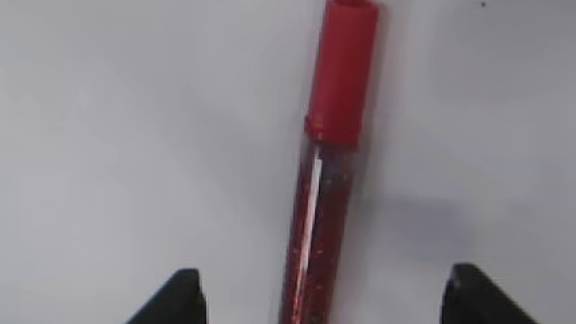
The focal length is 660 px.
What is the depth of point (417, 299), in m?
0.184
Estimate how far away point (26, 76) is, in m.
0.176
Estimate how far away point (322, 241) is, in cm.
16.7
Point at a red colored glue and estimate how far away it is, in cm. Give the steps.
Pixel: (336, 109)
Endpoints: (294, 206), (345, 214)
Size in pixels = sqrt((345 - 294)^2 + (214 - 206)^2) = 52 px
Physical size: about 1.3 cm
Distance from the camera = focal length * physical size / size in pixels = 660 * 1.3 / 52 = 16.5 cm
